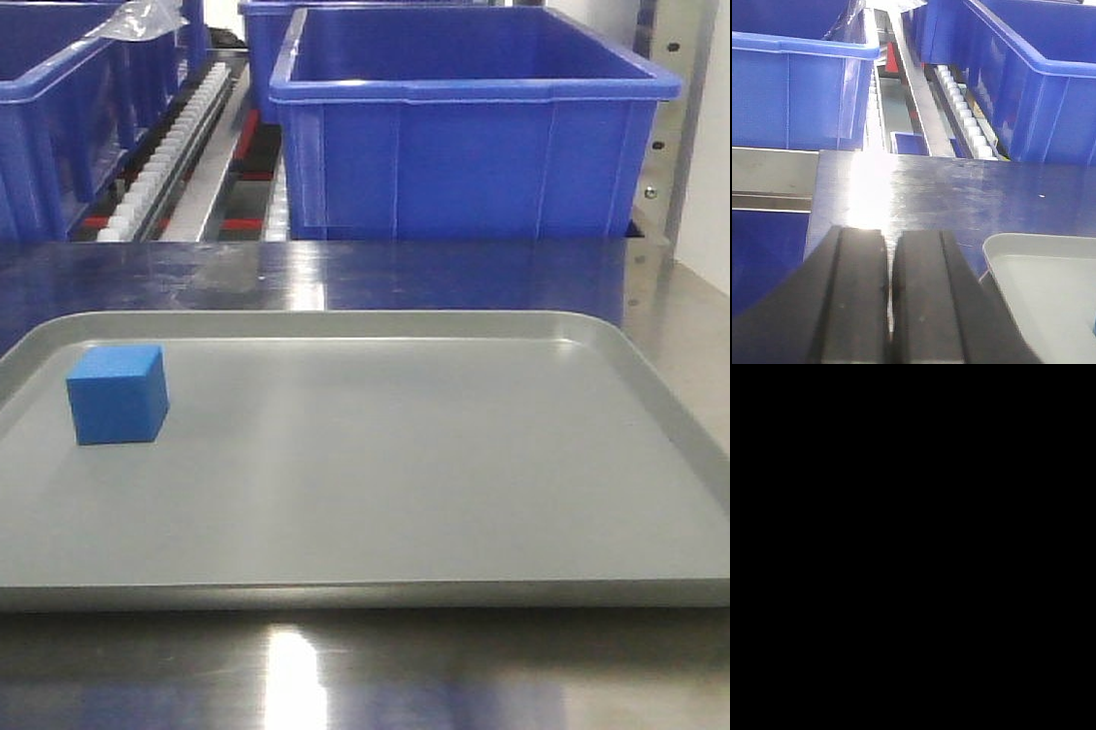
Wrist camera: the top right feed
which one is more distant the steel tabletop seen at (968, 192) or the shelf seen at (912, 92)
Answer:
The shelf.
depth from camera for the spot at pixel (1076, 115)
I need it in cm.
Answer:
Roughly 62.7 centimeters.
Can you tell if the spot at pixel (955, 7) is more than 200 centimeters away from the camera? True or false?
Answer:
False.
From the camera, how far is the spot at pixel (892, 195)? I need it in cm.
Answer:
Roughly 52.4 centimeters.
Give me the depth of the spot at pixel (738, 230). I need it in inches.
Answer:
Roughly 47.9 inches.
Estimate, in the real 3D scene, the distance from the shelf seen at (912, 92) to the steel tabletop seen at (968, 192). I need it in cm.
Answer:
Roughly 35.2 centimeters.
